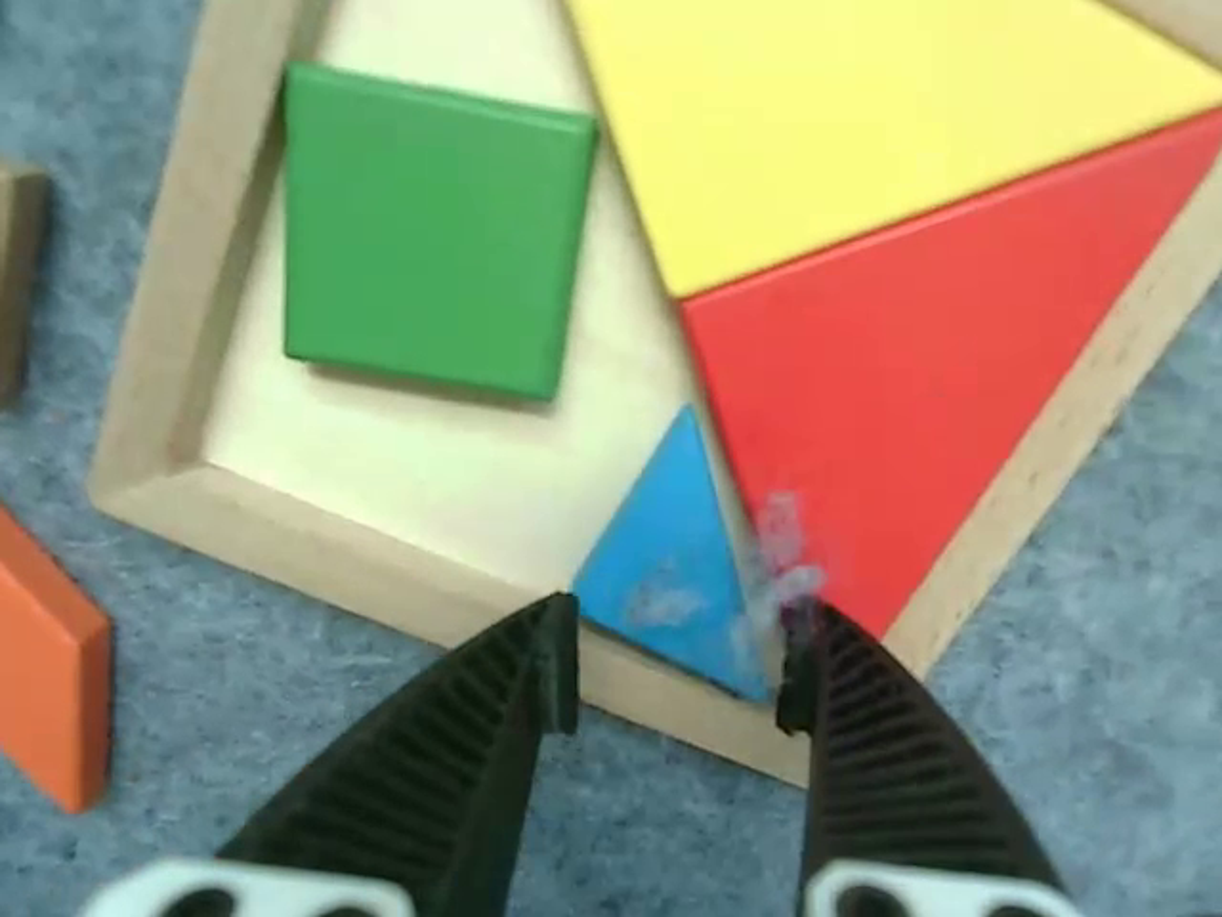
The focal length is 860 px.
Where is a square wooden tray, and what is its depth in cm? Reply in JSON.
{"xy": [184, 304], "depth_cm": 10.9}
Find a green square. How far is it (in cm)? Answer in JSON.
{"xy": [436, 232], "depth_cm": 10.4}
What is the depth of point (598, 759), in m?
0.145
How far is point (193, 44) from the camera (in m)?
0.106
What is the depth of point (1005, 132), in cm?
9.9
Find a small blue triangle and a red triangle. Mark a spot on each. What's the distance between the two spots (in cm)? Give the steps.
Small blue triangle: pixel (661, 564), depth ≈ 12.4 cm
Red triangle: pixel (917, 383), depth ≈ 11.1 cm
Gap across the image ≈ 4.1 cm
Depth gap = 12.4 - 11.1 = 1.3 cm
Total distance = sqrt(gap across the image^2 + depth gap^2) = sqrt(4.1^2 + 1.3^2) = 4.3 cm
